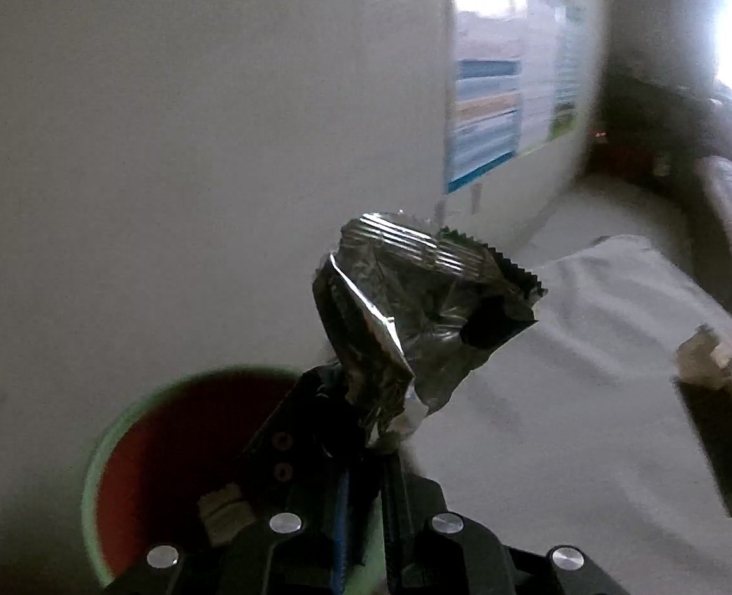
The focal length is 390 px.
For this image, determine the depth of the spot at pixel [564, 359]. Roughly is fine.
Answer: Approx. 35 cm
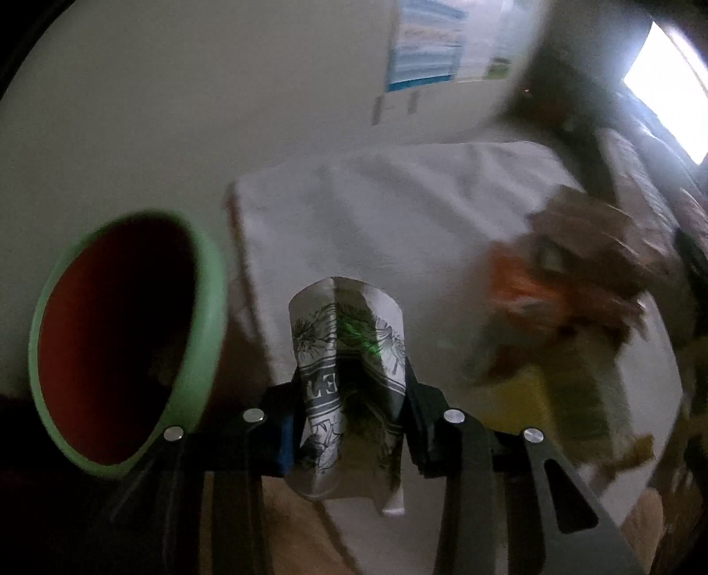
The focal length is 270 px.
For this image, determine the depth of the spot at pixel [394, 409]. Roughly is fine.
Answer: Approx. 8 cm
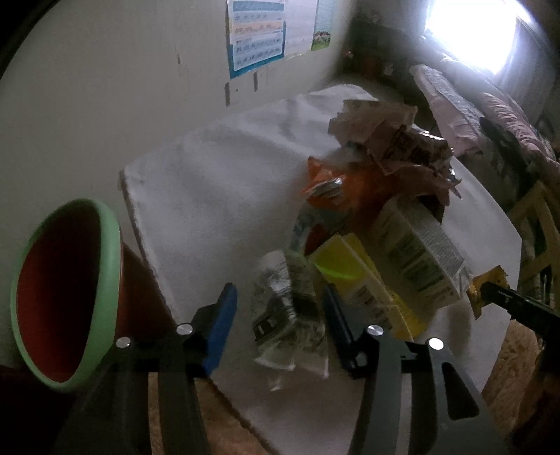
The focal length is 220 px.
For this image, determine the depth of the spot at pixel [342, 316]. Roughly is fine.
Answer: Approx. 8 cm
